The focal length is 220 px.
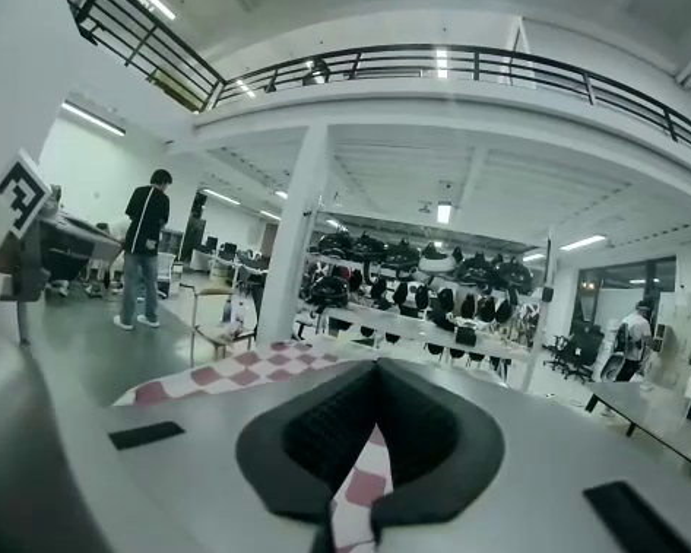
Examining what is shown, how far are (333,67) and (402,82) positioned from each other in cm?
137.7

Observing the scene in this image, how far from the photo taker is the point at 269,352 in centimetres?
82.6

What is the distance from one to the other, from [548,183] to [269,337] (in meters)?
3.494

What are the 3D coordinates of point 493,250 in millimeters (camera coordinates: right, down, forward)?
(1429, -230, 1861)

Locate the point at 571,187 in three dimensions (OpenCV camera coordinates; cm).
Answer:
(272.8, -101.8, 172.6)

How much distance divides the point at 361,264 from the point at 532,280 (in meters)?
1.321

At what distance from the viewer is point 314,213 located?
74.56 inches

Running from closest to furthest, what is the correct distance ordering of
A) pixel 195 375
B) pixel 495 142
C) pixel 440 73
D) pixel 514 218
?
1. pixel 195 375
2. pixel 495 142
3. pixel 440 73
4. pixel 514 218

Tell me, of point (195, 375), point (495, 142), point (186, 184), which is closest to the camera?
point (195, 375)

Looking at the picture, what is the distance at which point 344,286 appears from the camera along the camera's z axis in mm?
2039

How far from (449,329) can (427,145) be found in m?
1.926

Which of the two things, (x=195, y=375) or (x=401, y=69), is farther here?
(x=401, y=69)

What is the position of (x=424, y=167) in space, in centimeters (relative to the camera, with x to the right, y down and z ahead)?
(101.3, -143.4, 256.3)

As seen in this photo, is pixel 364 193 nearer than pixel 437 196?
No

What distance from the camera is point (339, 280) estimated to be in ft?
6.672

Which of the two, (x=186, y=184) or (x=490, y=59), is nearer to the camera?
(x=490, y=59)

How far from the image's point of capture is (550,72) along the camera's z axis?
1.095 m

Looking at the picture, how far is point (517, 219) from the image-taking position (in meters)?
3.256

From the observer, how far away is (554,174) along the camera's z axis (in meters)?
1.679

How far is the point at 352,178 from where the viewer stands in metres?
3.627

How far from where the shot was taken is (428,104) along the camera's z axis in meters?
1.423

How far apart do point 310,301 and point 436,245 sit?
52.11 inches

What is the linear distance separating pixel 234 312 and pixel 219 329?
220 mm
